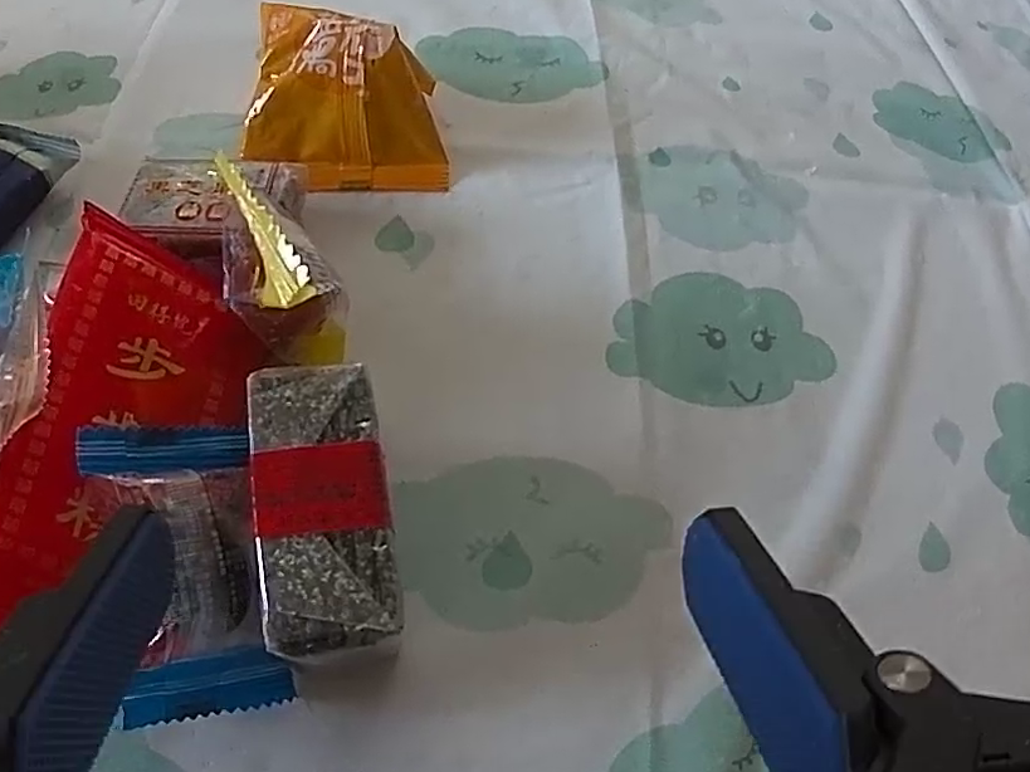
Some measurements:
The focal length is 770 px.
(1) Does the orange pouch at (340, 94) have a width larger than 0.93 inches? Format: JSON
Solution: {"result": true}
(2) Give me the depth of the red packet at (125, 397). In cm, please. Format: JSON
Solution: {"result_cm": 16.6}
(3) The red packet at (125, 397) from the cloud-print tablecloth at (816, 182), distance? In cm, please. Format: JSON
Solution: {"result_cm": 22.8}
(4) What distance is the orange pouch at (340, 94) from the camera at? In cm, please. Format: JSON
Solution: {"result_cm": 23.1}
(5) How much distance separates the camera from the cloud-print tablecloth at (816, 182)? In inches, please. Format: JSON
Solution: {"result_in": 9.6}
